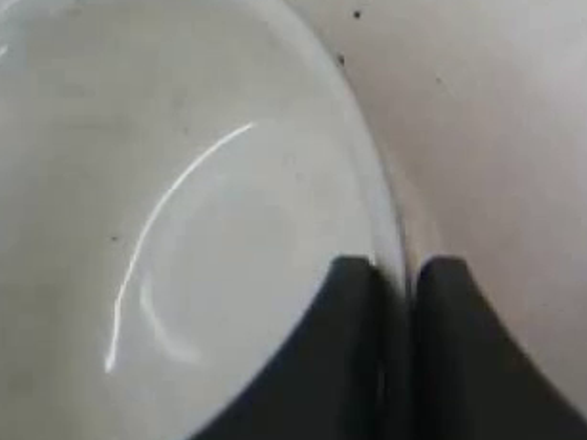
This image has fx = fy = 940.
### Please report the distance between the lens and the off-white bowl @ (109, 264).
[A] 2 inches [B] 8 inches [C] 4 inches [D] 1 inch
B

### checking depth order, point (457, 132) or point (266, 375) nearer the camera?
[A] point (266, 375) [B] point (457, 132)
A

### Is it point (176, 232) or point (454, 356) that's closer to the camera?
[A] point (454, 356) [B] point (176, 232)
A

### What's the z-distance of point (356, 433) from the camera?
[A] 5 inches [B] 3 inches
B

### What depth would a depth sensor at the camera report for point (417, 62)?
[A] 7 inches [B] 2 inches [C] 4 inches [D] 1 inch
A

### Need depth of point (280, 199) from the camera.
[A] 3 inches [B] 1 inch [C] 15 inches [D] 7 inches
D

